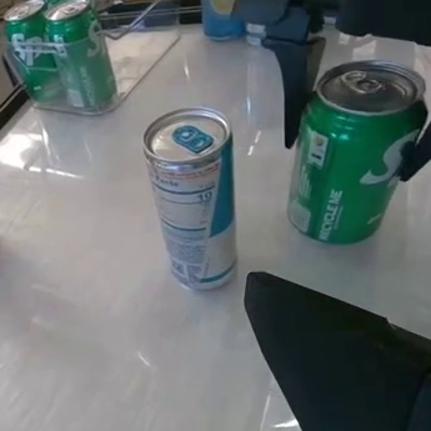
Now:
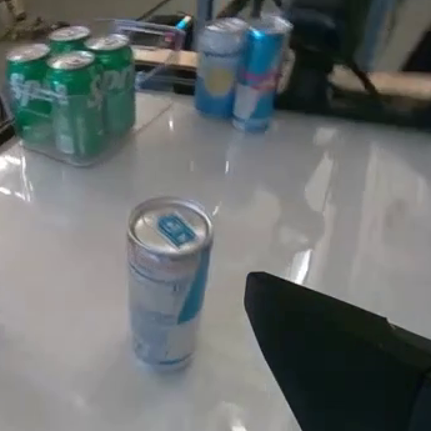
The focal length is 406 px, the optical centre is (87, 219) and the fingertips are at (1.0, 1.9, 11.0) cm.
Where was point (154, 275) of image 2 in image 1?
[178, 187]
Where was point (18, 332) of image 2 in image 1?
[61, 279]
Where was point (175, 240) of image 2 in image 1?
[194, 148]
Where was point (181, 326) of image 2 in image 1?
[216, 238]
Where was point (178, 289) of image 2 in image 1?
[204, 197]
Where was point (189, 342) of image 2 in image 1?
[228, 255]
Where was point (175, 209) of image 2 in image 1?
[188, 120]
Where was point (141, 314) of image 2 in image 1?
[173, 233]
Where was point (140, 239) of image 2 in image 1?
[157, 153]
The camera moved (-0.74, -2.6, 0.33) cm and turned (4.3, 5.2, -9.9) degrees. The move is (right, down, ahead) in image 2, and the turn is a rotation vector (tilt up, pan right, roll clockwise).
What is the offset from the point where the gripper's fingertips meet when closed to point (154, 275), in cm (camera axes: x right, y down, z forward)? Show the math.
Same point in image 1: (178, 187)
Lens distortion: small
Without the rotation = (178, 187) rotated by (-4.3, -5.2, 9.9) degrees = (141, 230)
Disparity in y = 230 - 275 = -45 px
Pixels from centre = 230 - 219 = 11 px
Depth = (focal length · move down - pixels from centre · move ahead) / disparity = (406 · (-2.6) - 11 · 0.33) / (-45) = (-1055.6 - 3.63) / (-45) = -1059.23 / (-45) = 23.5 cm
Right of the camera = (x - centre x) · depth / focal length = (154 - 87) · 23.5 / 406 = 3.9 cm
Down from the camera = (y - centre y) · depth / focal length = (275 - 219) · 23.5 / 406 = 3.2 cm
From the fingertips = (right, down, depth) - fingertips = (3.9, 3.2, 23.5) - (1.0, 1.9, 11.0) = (2.9, 1.3, 12.5) cm
Is that point where the fingertips would close? no
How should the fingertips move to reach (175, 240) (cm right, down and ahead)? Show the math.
Same point in image 1: (194, 148)
Lens distortion: small
Without the rotation = (194, 148) rotated by (-4.3, -5.2, 9.9) degrees = (162, 196)
Disparity in y = 196 - 240 = -44 px
Pixels from centre = 196 - 219 = -23 px
Depth = (focal length · move down - pixels from centre · move ahead) / disparity = (406 · (-2.6) - (-23) · 0.33) / (-44) = (-1055.6 - (-7.59)) / (-44) = -1048.01 / (-44) = 23.8 cm
Right of the camera = (x - centre x) · depth / focal length = (175 - 87) · 23.8 / 406 = 5.2 cm
Down from the camera = (y - centre y) · depth / focal length = (240 - 219) · 23.8 / 406 = 1.2 cm
From the fingertips = (right, down, depth) - fingertips = (5.2, 1.2, 23.8) - (1.0, 1.9, 11.0) = (4.2, -0.7, 12.8) cm
Is that point where the fingertips would close? no
